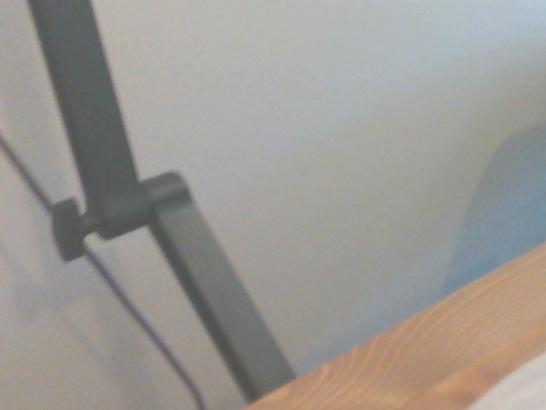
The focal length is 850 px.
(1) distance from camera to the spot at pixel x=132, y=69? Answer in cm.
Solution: Roughly 86.7 centimeters from the viewpoint.
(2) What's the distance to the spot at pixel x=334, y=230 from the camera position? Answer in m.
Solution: The depth is 1.187 meters.
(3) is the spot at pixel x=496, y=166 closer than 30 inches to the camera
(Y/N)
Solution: N
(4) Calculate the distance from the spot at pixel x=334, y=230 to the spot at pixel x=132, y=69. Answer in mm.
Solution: Straight line: 428 millimeters.
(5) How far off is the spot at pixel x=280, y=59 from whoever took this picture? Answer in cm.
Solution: Roughly 98.2 centimeters.
